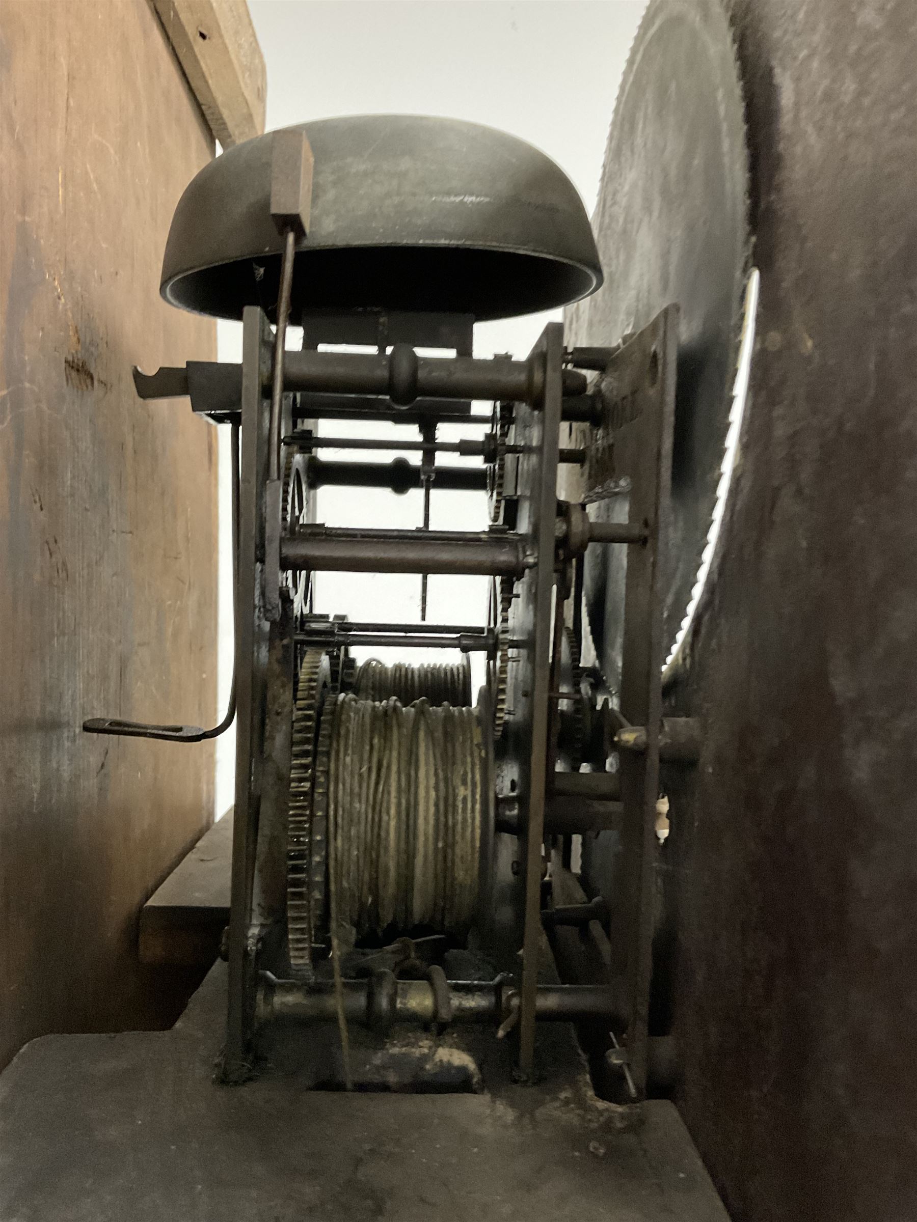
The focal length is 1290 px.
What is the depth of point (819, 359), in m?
0.22
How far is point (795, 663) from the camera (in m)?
0.23
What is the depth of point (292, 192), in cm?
25.4
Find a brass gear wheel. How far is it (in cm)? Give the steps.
Position in the image: (303, 813)
Opposite edges: (296, 974), (311, 649)
Size in pixels = √((311 - 296)² + (974 - 649)²) = 325 px
Real size ≈ 7.0 cm
Depth = focal length · real size / size in pixels = 1290 · 7.0 / 325 = 27.8 cm
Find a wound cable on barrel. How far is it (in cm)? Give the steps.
Position in the image: (406, 814)
Opposite edges: (401, 704), (406, 929)
Size in pixels = √((406 - 401)² + (929 - 704)²) = 225 px
Real size ≈ 5.0 cm
Depth = focal length · real size / size in pixels = 1290 · 5.0 / 225 = 28.7 cm
